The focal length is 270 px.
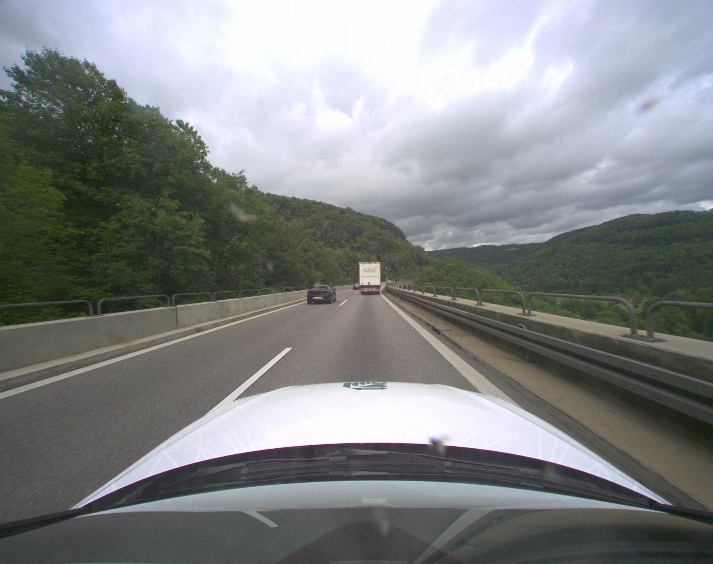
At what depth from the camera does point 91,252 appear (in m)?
20.9

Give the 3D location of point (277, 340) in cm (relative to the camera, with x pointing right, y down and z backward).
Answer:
(-223, 158, -710)

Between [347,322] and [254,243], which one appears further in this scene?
[254,243]

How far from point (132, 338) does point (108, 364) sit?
203 cm

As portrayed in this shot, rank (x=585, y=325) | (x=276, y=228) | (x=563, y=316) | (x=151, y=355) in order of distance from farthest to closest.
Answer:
1. (x=276, y=228)
2. (x=151, y=355)
3. (x=563, y=316)
4. (x=585, y=325)

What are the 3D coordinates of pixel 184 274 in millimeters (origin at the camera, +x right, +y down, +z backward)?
(-12619, -437, -19028)

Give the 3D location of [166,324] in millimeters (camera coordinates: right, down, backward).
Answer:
(-5963, 1328, -8161)

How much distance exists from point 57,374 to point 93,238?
837 inches

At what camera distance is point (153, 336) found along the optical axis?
24.3ft

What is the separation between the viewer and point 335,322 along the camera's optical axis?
10088mm

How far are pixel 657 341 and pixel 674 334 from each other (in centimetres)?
46

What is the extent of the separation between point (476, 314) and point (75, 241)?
26.7 meters

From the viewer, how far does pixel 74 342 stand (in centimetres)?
558

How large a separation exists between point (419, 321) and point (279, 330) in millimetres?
4954

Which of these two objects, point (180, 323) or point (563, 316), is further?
point (180, 323)

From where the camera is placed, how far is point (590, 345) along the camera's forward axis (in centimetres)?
317

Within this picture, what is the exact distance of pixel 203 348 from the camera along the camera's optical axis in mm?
6330

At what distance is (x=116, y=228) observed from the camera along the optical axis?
61.1ft

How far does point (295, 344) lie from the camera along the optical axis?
21.7ft

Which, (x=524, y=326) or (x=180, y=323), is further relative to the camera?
(x=180, y=323)

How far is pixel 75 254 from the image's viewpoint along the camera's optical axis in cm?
1945

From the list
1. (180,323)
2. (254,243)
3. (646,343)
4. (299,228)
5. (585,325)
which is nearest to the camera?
(646,343)

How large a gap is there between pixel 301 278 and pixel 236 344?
117 feet
